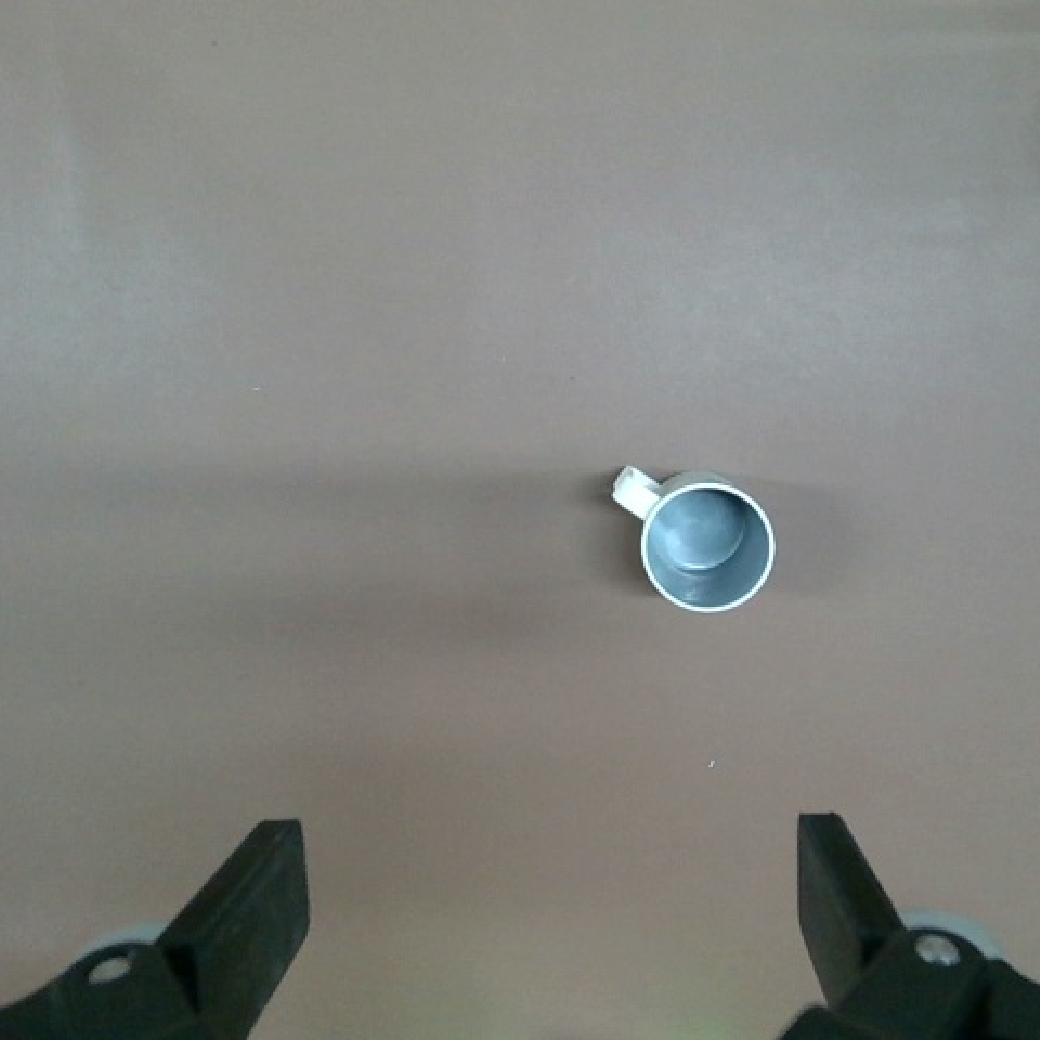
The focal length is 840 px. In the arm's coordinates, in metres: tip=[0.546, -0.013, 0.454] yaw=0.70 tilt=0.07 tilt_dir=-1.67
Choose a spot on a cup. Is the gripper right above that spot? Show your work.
Cup: pixel (707, 536)
Where the gripper would land: (619, 503)
Gap right in the image ≈ 0.063 m
Gap up in the image ≈ -0.023 m
Image right, in the arm's axes = (cos(yaw), sin(yaw)) = (cos(0.70), sin(0.70)) = (0.765, 0.644)
Image up, in the arm's axes = (-sin(yaw), cos(yaw)) = (-0.644, 0.765)
Move = gap right · image right + gap up · image up = 0.063 · (0.765, 0.644) + (-0.023) · (-0.644, 0.765) = (0.063, 0.023) m
New position = tip + move = (0.546, -0.013) + (0.063, 0.023) = (0.609, 0.010) m
Length of the move = √(0.063² + 0.023²) = 0.067 m
Lined up (within 0.02 m)? 0.067 ≥ 0.02, so no
